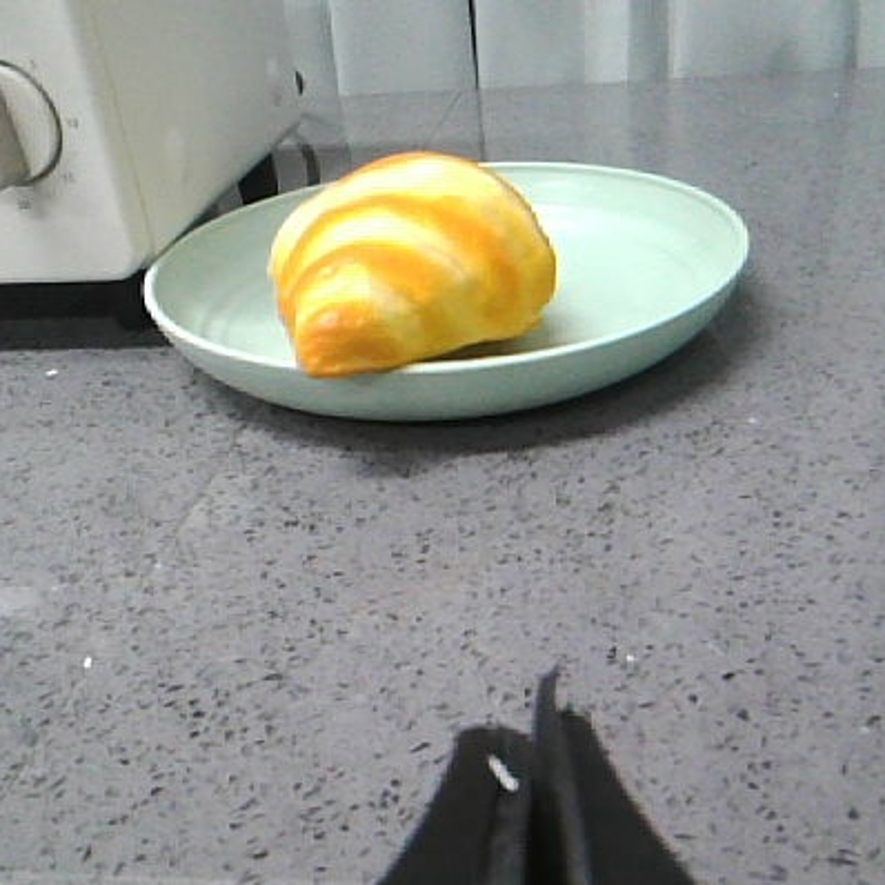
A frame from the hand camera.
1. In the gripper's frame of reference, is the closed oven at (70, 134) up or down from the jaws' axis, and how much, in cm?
up 5.9 cm
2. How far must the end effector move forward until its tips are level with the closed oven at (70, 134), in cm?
25.6 cm
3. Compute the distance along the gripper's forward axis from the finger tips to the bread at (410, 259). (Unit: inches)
7.4 in
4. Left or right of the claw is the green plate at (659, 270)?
right
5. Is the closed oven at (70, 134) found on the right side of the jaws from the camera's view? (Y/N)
N
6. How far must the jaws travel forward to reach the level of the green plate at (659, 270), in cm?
29.2 cm
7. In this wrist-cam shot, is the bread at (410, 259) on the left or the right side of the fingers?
left
